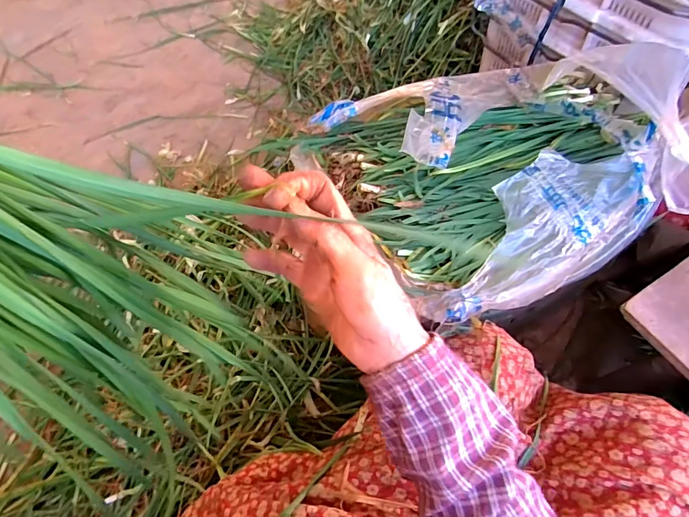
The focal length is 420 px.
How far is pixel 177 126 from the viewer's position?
1233 mm

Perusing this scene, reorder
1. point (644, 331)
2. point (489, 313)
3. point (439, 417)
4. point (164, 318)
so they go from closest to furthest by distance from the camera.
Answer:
point (439, 417) < point (164, 318) < point (644, 331) < point (489, 313)

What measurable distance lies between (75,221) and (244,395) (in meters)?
0.48

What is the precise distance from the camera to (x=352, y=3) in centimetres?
139.0

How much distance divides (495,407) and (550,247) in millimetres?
255

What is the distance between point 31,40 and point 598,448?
77.05 inches

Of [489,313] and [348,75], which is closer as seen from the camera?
[489,313]

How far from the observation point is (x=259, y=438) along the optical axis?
2.097 feet

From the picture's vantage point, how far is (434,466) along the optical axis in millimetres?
242

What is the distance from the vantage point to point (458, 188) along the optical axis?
1.698ft

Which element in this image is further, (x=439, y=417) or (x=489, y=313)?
(x=489, y=313)

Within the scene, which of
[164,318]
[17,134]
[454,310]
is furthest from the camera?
[17,134]

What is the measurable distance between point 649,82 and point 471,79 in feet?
0.79

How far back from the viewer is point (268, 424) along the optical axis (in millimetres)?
646

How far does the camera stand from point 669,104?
473 millimetres

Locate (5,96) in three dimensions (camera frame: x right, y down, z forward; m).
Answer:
(-1.023, -0.490, 1.314)

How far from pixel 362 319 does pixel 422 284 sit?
0.24 meters

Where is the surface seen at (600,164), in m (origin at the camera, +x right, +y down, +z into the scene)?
(0.301, -0.110, 0.485)

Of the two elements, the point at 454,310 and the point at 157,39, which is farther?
the point at 157,39

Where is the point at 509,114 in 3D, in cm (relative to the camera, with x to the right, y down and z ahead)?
(25.1, -21.8, 63.0)

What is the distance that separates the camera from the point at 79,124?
4.110 ft

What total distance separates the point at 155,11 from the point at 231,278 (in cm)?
133.8

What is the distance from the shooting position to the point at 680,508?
0.36 metres
